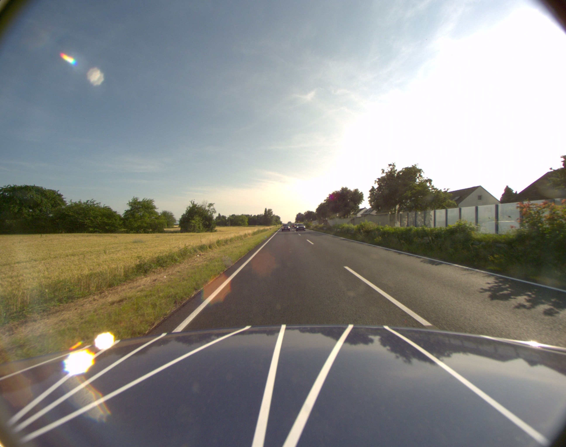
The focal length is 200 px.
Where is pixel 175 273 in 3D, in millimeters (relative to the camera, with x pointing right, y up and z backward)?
(-4594, -2023, -8427)

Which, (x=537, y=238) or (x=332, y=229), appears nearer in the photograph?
(x=537, y=238)

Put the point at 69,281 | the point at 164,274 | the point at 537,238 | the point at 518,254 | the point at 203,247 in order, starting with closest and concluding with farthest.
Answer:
the point at 537,238 < the point at 518,254 < the point at 69,281 < the point at 164,274 < the point at 203,247

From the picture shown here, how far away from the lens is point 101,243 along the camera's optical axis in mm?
21136

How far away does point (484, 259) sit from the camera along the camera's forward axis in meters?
6.95

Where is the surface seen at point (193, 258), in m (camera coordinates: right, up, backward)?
(-6.41, -2.33, -14.00)

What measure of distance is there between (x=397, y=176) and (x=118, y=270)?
161 ft

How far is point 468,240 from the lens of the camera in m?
7.80

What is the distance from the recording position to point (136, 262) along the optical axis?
10.5m

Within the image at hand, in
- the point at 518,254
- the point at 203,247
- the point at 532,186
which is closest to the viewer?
the point at 518,254

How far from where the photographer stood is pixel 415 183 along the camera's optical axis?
41.1m

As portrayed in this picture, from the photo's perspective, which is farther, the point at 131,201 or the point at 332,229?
the point at 131,201

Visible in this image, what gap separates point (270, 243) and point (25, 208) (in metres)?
58.2

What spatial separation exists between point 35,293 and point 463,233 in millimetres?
15054

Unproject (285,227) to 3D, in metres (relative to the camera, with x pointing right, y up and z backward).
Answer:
(0.36, -0.49, -42.00)

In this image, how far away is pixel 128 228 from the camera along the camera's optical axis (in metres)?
45.1

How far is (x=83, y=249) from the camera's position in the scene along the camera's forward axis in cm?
1708

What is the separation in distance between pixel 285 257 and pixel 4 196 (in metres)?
65.9

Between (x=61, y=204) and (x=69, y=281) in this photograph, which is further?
(x=61, y=204)

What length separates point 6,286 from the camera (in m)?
6.45

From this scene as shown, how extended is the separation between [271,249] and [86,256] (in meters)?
11.8

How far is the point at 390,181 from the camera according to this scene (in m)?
42.2

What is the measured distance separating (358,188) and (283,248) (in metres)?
74.2
